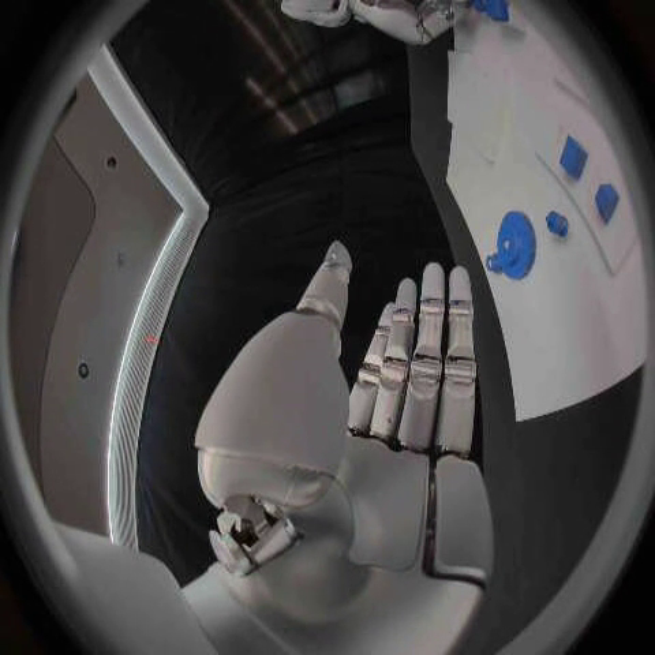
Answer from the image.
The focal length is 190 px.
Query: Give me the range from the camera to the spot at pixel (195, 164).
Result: 47.4 inches
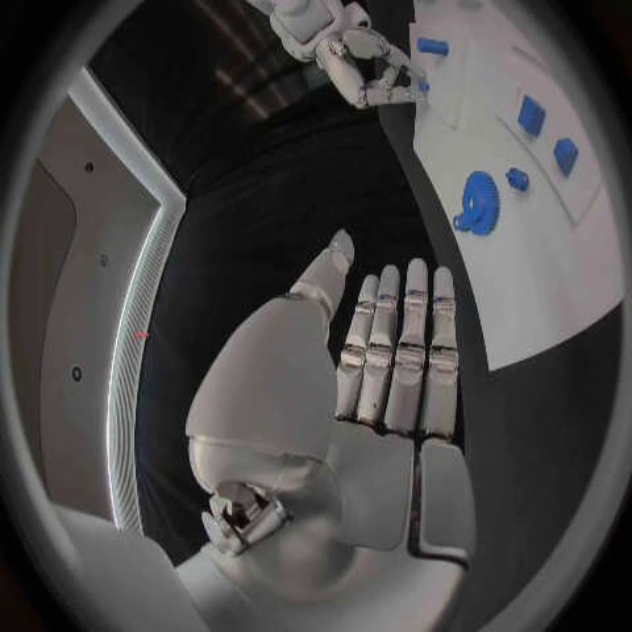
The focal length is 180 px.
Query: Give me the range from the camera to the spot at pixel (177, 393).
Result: 30.6 inches
